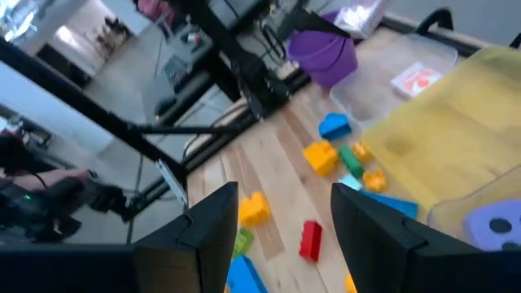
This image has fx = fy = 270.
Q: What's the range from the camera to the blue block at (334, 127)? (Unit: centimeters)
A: 56.3
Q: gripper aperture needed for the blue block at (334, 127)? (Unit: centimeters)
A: 6.1
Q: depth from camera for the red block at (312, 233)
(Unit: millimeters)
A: 453
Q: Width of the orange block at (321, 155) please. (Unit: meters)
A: 0.056
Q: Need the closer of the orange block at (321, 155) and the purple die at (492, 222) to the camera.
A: purple die
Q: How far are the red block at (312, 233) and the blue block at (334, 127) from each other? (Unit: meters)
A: 0.230
